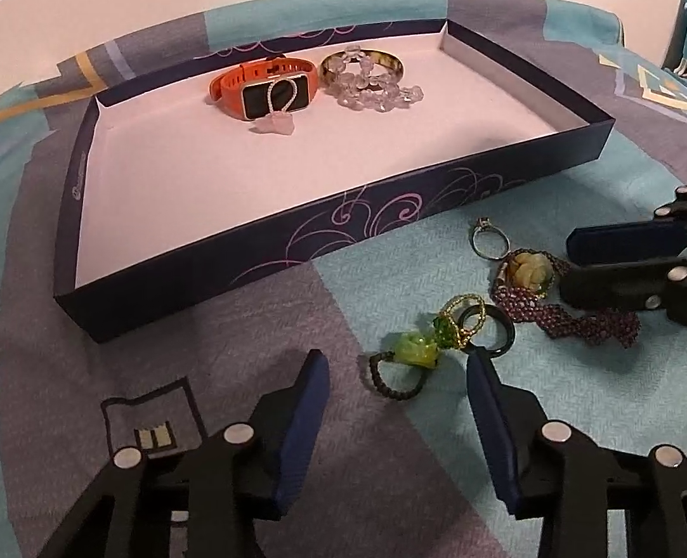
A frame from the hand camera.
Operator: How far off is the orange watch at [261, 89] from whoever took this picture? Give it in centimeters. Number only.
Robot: 20.8
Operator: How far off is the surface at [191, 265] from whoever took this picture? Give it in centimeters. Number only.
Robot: 13.1
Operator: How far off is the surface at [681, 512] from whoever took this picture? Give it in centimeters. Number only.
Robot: 4.0
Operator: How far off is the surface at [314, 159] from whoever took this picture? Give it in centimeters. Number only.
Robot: 19.8
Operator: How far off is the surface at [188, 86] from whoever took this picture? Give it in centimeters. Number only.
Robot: 23.9
